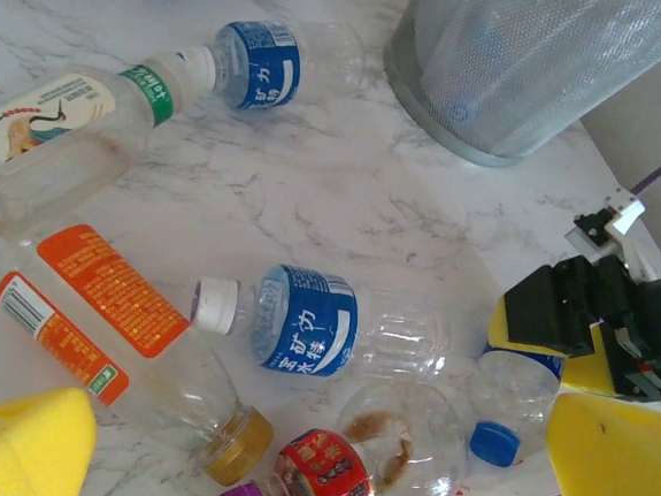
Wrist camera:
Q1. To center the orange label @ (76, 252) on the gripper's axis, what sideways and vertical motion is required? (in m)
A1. 0.117 m left, 0.024 m down

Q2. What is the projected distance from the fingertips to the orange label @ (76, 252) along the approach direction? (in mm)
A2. 121 mm

